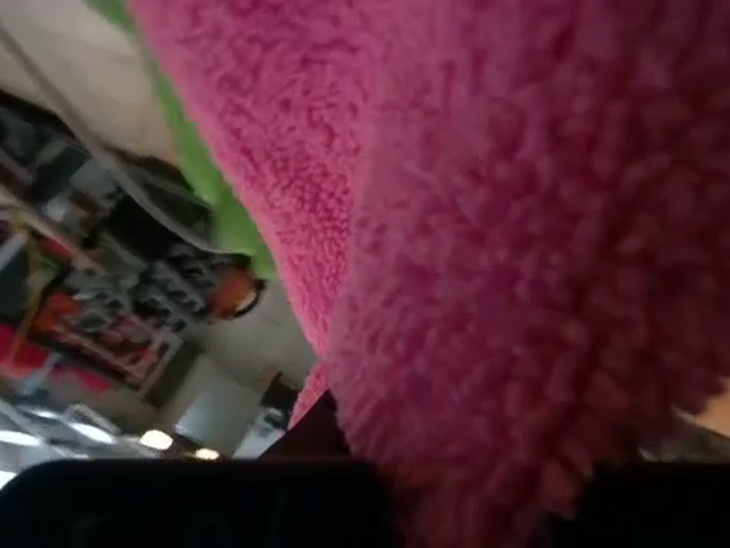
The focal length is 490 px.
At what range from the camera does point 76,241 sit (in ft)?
6.39

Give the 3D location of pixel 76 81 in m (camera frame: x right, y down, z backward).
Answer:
(-0.239, -0.160, -0.404)

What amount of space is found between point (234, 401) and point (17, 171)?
2.46 m

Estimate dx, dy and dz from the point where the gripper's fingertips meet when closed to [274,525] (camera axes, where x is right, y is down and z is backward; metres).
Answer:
(-0.015, -0.002, 0.075)

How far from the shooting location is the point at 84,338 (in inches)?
85.18

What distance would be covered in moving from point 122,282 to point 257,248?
90.88 inches

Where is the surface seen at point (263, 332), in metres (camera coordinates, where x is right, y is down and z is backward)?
(-0.798, 0.462, -3.869)

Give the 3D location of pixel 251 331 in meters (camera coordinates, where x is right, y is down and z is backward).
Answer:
(-0.885, 0.446, -3.827)

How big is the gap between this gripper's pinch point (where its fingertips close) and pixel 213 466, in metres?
0.08

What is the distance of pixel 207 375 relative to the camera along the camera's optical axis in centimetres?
369.1

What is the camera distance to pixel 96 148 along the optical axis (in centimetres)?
49.1

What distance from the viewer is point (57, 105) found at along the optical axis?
18.76 inches

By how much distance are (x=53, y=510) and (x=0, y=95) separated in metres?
0.65

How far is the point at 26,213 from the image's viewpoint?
1.69 metres

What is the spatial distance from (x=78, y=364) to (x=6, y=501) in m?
2.49

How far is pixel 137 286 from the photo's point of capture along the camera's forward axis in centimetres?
227.8

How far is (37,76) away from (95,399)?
3477mm

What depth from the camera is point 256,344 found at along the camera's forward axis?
12.621ft

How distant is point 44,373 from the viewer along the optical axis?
6.796 ft

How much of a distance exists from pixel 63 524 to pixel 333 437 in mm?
34
